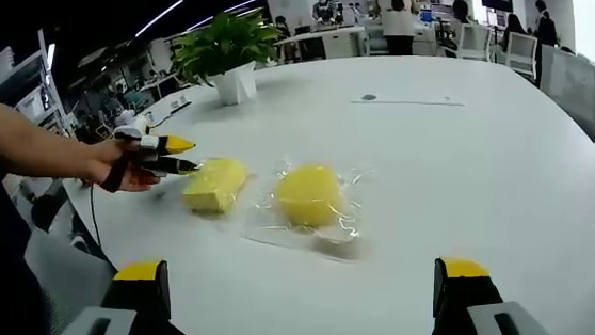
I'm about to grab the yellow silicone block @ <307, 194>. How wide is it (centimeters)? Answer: My estimate is 7.3 cm.
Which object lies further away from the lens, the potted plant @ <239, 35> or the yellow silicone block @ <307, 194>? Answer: It's the potted plant.
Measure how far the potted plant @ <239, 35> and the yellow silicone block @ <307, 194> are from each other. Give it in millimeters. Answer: 612 mm or so.
